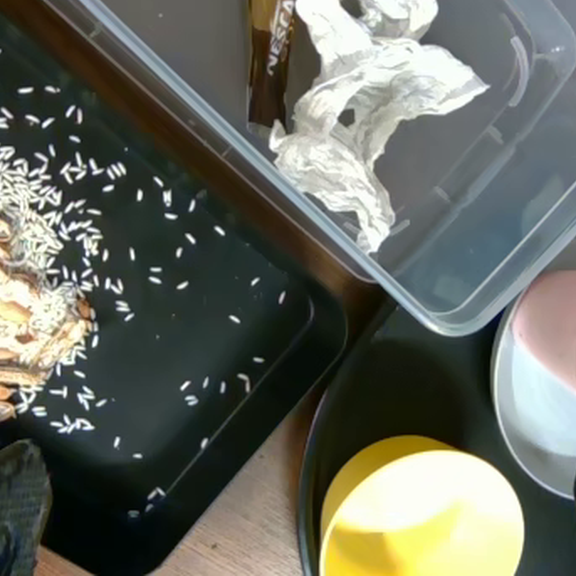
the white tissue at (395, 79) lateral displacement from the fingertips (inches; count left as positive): -1.6
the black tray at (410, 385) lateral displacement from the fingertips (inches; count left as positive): -2.2
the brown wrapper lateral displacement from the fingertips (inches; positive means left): 0.8
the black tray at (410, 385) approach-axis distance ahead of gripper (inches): 7.9
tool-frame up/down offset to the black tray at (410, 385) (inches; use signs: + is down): 5.3
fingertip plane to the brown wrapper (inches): 8.1
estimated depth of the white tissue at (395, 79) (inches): 11.4
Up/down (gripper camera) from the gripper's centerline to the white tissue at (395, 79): up
